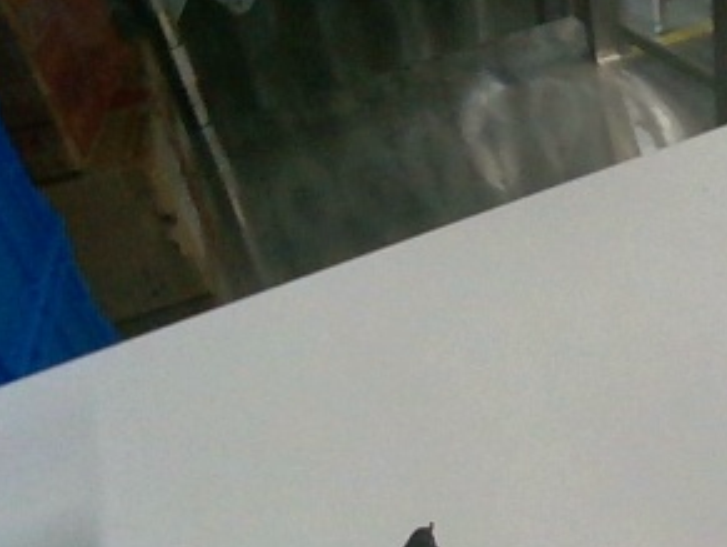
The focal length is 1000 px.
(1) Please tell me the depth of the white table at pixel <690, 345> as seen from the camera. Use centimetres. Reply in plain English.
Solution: From the viewpoint of this photo, the white table at pixel <690, 345> is 51.3 cm away.
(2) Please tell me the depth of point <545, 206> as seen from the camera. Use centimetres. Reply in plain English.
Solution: From the viewpoint of this photo, point <545, 206> is 65.7 cm away.
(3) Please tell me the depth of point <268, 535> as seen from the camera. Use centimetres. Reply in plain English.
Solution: From the viewpoint of this photo, point <268, 535> is 47.3 cm away.
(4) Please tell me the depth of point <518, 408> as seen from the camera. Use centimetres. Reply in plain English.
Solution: From the viewpoint of this photo, point <518, 408> is 50.7 cm away.
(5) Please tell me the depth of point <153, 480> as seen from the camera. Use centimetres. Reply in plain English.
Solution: From the viewpoint of this photo, point <153, 480> is 52.6 cm away.
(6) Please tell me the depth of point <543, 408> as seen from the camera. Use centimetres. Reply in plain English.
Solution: From the viewpoint of this photo, point <543, 408> is 50.3 cm away.
